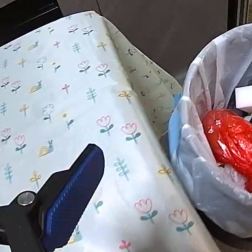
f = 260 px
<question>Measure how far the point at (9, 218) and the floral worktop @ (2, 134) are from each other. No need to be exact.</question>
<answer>Approximately 26 centimeters.</answer>
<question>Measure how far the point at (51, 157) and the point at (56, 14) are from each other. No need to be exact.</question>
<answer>Approximately 61 centimeters.</answer>
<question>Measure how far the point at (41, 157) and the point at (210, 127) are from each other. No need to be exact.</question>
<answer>Approximately 21 centimeters.</answer>
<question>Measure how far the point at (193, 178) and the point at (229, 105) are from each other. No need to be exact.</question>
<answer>Approximately 20 centimeters.</answer>
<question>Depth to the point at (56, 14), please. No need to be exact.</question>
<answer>Approximately 73 centimeters.</answer>
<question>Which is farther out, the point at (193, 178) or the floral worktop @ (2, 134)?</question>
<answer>The floral worktop @ (2, 134).</answer>
